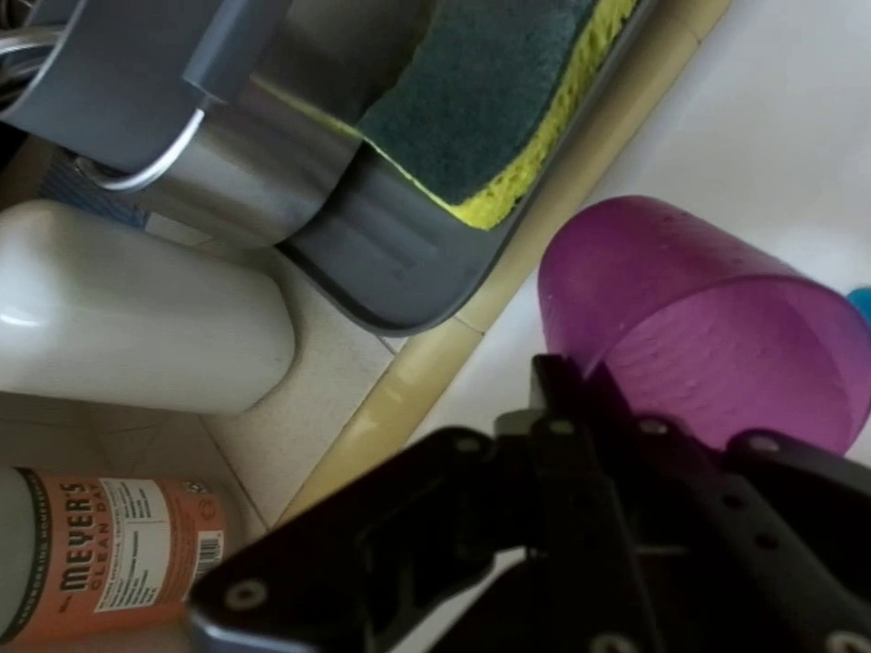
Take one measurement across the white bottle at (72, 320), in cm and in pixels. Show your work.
Real span ≈ 7.5 cm
Opposite edges: (64, 398), (84, 213)
Apparent span = √((84 − 64)² + (398 − 213)²) = 186 px
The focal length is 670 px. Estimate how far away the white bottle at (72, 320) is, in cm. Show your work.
Depth = focal length × real span / apparent span = 670 × 7.5 / 186 = 27.0 cm
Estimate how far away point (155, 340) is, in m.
0.273
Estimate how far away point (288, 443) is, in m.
0.328
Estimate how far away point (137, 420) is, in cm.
40.3
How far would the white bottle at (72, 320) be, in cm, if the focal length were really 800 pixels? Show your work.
Depth = focal length × real span / apparent span = 800 × 7.5 / 186 = 32.3 cm
